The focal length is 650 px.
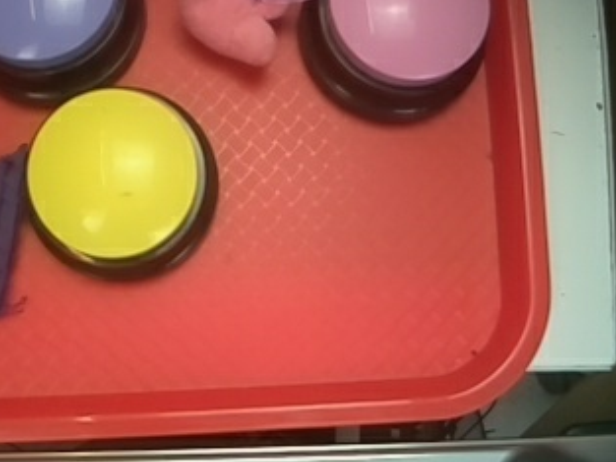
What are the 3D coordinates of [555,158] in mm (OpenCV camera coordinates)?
(117, -34, 320)

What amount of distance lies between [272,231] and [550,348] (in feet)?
0.456

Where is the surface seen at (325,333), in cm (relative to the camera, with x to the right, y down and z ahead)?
(0.8, 4.6, 29.2)

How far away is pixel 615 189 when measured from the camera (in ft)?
1.053

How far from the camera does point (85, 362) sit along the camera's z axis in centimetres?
27.8

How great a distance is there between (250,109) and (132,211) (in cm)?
8.0

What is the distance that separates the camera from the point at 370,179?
1.006 feet

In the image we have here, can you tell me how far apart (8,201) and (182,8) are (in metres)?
0.112

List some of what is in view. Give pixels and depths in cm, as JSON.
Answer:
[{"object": "yellow button", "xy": [119, 175], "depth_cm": 25.9}, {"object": "pink button", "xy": [406, 2], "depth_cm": 28.6}, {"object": "red tray", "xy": [300, 331], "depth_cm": 29.1}]

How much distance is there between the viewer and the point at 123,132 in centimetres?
26.3

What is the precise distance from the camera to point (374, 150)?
30.9 centimetres

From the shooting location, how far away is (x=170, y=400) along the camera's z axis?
27.5 centimetres

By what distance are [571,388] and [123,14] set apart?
10.30 inches

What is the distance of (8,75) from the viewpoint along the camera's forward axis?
27.5 centimetres

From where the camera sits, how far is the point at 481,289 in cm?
30.5
